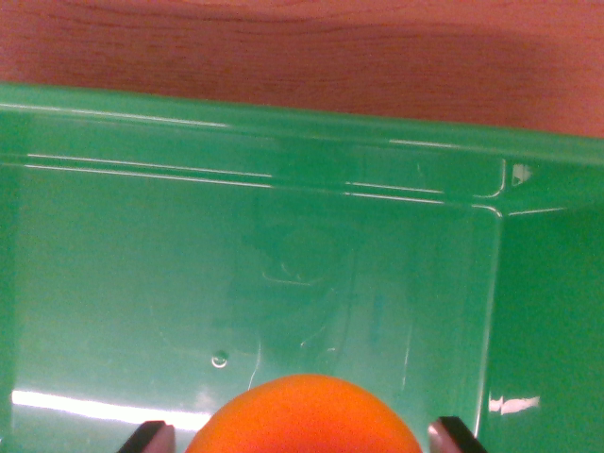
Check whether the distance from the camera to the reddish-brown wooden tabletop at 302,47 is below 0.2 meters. no
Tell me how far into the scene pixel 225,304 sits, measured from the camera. approximately 0.375 meters
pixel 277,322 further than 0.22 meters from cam yes
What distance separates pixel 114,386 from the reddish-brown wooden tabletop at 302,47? approximately 0.249 meters
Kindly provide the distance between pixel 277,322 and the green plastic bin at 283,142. approximately 0.156 meters
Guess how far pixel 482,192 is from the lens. approximately 0.365 meters
